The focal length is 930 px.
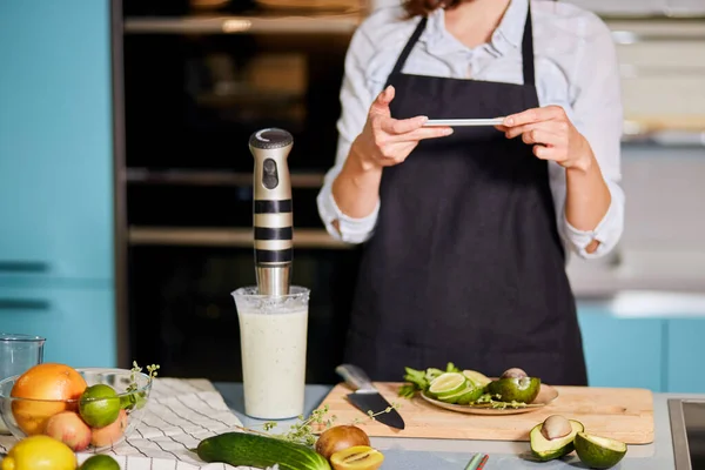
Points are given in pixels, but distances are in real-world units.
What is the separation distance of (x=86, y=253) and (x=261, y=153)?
1432 millimetres

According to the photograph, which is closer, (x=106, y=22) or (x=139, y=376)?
(x=139, y=376)

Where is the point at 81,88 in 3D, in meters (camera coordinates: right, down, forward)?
(-0.73, -0.40, 2.51)

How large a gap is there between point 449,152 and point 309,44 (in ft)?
2.80

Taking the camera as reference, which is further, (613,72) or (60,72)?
(60,72)

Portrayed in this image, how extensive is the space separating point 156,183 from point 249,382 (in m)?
1.35

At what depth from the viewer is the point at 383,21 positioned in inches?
70.8

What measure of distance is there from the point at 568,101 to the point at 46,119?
1.51 m

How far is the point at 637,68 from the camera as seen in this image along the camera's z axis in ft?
8.70

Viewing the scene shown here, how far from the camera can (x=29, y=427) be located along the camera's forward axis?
1033 millimetres

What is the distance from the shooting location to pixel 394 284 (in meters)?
1.69

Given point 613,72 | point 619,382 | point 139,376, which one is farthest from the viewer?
point 619,382

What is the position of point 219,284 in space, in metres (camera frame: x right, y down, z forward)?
(-0.37, 0.14, 2.54)

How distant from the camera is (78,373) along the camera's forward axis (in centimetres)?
113

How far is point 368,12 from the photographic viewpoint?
239cm

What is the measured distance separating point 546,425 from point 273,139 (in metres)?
0.52

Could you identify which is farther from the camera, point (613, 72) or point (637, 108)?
point (637, 108)

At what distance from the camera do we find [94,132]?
8.25 ft

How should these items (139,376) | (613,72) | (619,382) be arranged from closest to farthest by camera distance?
1. (139,376)
2. (613,72)
3. (619,382)

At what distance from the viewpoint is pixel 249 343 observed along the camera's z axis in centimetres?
128

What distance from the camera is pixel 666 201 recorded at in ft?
9.49

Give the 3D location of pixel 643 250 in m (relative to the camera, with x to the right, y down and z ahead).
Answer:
(0.91, 0.05, 2.90)

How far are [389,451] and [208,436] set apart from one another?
0.23m
